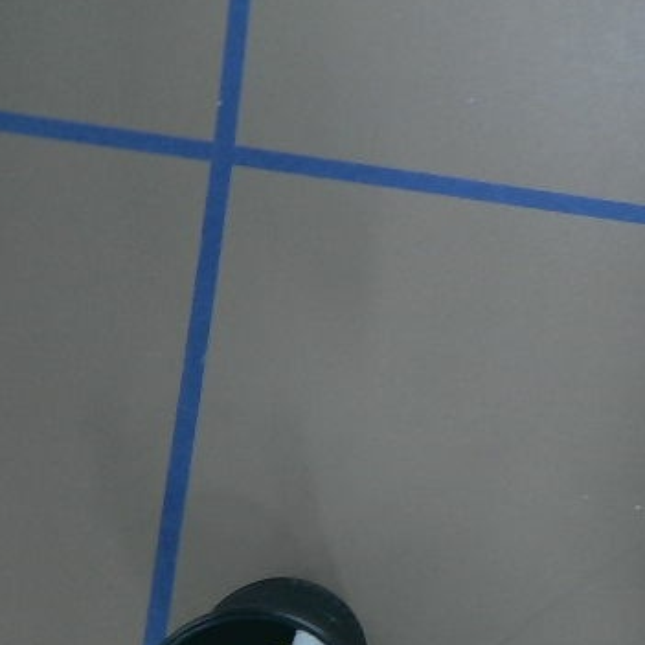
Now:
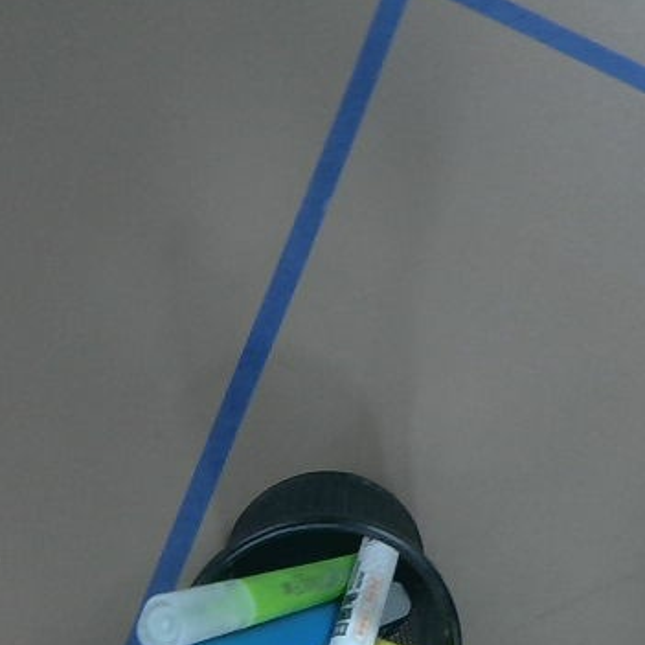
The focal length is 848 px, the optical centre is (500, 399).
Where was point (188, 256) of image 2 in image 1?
[101, 432]
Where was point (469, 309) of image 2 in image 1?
[345, 411]
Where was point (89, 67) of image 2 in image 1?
out of view
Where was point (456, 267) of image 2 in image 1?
[325, 379]
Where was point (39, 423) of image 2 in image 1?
[11, 602]
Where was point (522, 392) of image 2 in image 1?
[410, 468]
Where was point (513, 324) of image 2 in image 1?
[386, 413]
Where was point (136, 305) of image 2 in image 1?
[68, 484]
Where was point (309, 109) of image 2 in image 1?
[171, 288]
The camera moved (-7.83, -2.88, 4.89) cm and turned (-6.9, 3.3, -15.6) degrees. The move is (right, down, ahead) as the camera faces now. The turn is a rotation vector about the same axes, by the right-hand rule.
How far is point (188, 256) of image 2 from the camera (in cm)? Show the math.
Match in image 1: (101, 432)
Lens distortion: small
With the camera's turn undone = (101, 432) rotated by (6.9, -3.3, 15.6) degrees = (56, 210)
Shift in x = 56 − 188 = -132 px
Pixels from centre = 56 − 500 = -444 px
Depth = (focal length × move right − pixels from centre × move ahead) / shift = (848 × (-7.83) − (-444) × 4.89) / (-132) = (-6639.84 − (-2171.16)) / (-132) = -4468.68 / (-132) = 33.9 cm
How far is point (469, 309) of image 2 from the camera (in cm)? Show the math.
Match in image 1: (345, 411)
Lens distortion: small
With the camera's turn undone = (345, 411) rotated by (6.9, -3.3, 15.6) degrees = (309, 259)
Shift in x = 309 − 469 = -160 px
Pixels from centre = 309 − 500 = -191 px
Depth = (focal length × move right − pixels from centre × move ahead) / shift = (848 × (-7.83) − (-191) × 4.89) / (-160) = (-6639.84 − (-933.99)) / (-160) = -5705.85 / (-160) = 35.7 cm
